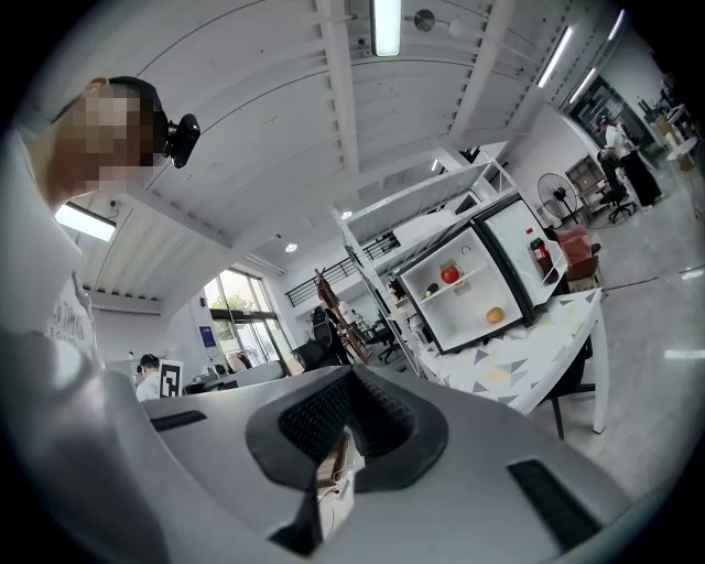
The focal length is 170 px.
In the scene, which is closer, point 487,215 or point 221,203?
point 487,215

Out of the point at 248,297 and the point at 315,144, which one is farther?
the point at 248,297

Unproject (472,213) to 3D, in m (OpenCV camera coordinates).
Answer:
(1.021, -0.602, 1.203)

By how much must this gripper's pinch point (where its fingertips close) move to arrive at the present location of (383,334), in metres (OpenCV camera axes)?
(0.485, 0.755, 2.431)

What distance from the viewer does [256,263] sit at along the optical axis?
5.524 metres

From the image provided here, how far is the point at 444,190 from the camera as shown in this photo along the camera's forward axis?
5.107ft

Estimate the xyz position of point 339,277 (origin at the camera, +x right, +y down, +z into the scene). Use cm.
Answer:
(-52.4, -22.5, 641.2)

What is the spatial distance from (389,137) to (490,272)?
2.168 meters

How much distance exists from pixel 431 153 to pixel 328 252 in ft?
17.133

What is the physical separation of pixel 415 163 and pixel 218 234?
2.850m

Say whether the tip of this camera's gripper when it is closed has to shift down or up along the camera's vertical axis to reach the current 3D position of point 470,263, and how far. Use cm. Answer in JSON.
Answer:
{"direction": "up", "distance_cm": 15.1}

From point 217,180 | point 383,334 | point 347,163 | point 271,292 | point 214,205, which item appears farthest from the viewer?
point 271,292

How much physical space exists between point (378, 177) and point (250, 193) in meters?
1.612

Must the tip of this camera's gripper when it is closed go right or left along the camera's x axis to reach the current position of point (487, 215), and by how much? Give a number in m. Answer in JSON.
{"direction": "right", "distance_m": 0.529}

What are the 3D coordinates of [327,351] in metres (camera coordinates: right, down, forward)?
(-0.183, 0.493, 1.135)

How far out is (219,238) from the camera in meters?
1.741

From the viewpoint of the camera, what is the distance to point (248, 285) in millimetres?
5423

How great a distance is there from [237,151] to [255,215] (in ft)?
2.949

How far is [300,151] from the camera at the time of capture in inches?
57.33

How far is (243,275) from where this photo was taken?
17.760 ft

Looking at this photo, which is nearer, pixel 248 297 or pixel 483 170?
pixel 483 170

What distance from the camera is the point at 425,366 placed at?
79.5 cm

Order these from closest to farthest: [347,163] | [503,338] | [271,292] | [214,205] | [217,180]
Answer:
[503,338]
[217,180]
[214,205]
[347,163]
[271,292]

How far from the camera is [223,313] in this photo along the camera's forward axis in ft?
12.046

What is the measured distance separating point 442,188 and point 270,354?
5.743 meters

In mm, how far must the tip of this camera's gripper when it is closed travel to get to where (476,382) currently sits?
584

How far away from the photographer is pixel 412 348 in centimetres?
106.1
